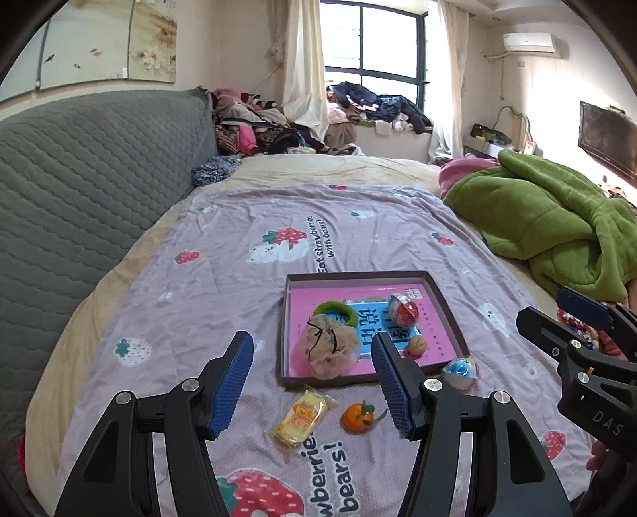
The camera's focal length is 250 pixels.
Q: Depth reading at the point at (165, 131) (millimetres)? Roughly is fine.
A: 858 mm
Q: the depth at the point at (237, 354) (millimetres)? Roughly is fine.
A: 98 mm
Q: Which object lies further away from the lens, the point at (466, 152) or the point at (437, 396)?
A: the point at (466, 152)
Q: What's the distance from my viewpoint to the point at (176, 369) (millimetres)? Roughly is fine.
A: 330 mm
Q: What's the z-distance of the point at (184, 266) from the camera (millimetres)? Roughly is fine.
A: 538 mm
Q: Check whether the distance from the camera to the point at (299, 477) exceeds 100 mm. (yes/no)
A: yes
